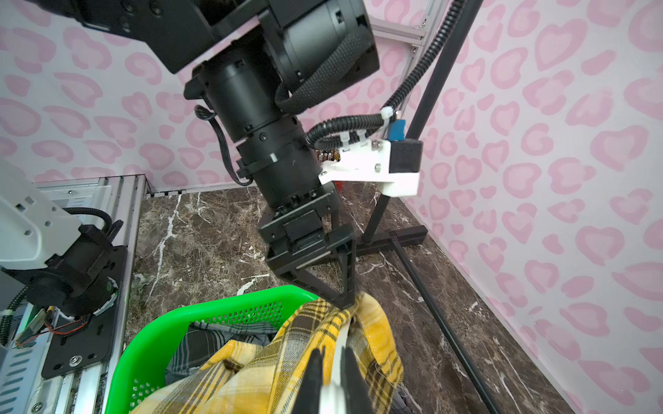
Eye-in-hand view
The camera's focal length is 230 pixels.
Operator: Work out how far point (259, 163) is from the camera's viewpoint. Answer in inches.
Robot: 6.8 in.
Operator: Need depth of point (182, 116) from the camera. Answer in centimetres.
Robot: 54.9 cm.
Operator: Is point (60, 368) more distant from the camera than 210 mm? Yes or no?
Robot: Yes.
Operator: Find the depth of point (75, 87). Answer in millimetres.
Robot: 445 mm.
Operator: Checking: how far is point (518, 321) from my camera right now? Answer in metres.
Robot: 0.530 m.
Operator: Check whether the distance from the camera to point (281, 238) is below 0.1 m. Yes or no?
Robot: No.
